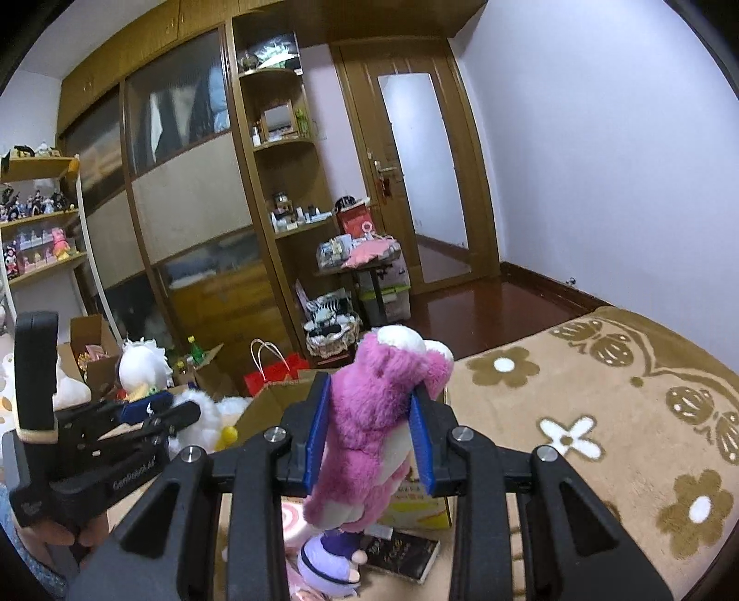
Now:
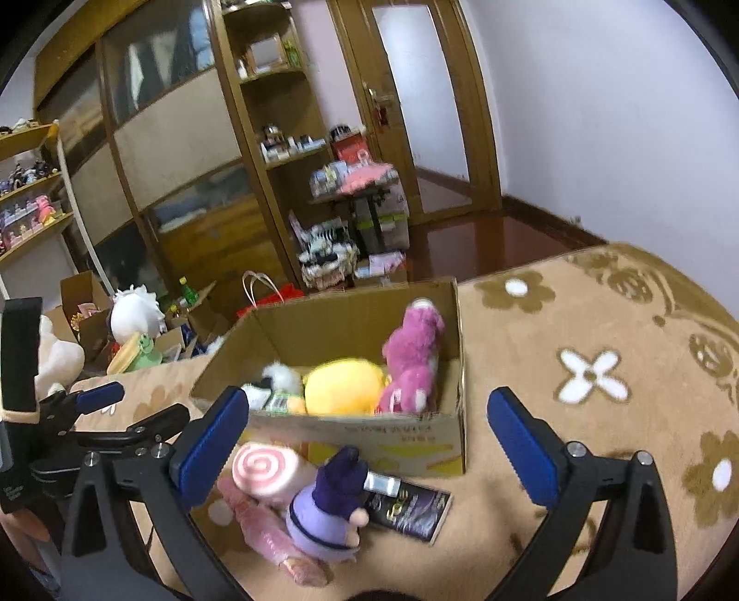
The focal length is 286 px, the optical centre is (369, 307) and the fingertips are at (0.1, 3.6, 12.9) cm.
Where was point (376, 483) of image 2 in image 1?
[374, 529]
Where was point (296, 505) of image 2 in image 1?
[307, 548]
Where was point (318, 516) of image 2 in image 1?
[325, 556]
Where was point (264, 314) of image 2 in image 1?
[279, 389]
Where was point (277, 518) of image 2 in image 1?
[289, 561]
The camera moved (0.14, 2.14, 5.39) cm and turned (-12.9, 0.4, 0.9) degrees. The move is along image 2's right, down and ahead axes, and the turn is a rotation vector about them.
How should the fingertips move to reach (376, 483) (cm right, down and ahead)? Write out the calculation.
Same point in image 1: (374, 529)
Lens distortion: too large to triangulate
Depth by eye ≈ 16.0 cm
Right of the camera ≈ 0.5 cm
Down from the camera ≈ 11.4 cm
Offset = (right, down, depth) − fingertips = (0.5, 11.4, 16.0) − (0.1, 3.6, 12.9) = (0.4, 7.8, 3.1) cm
Between the fingers? no
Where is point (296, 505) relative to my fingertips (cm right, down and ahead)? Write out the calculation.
Same point in image 1: (307, 548)
Lens distortion: too large to triangulate
Depth by eye ≈ 17.1 cm
Right of the camera ≈ -5.4 cm
Down from the camera ≈ 14.9 cm
Offset = (right, down, depth) − fingertips = (-5.4, 14.9, 17.1) − (0.1, 3.6, 12.9) = (-5.5, 11.3, 4.2) cm
Between the fingers? no
